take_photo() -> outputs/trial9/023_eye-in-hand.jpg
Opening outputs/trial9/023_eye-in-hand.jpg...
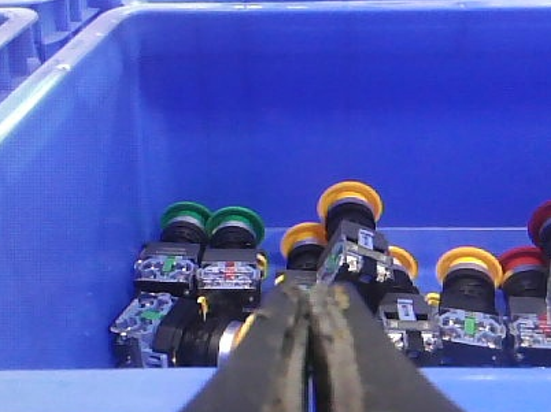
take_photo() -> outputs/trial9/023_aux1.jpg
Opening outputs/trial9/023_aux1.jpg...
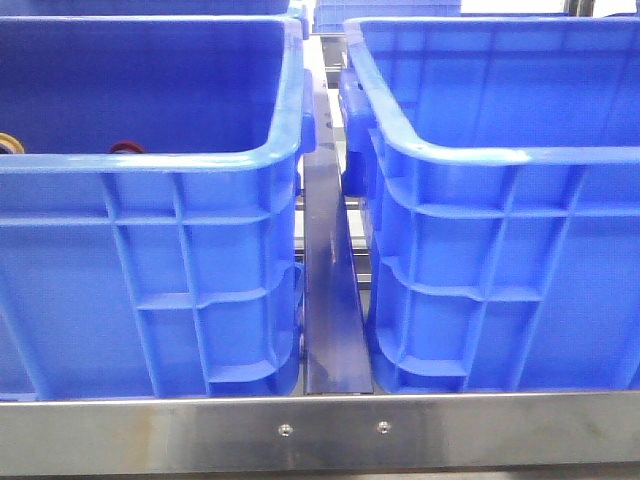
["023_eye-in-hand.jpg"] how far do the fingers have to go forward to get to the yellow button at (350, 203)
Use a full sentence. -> Along the gripper's pointing direction, the yellow button at (350, 203) lies ahead of the fingertips by 27.1 cm.
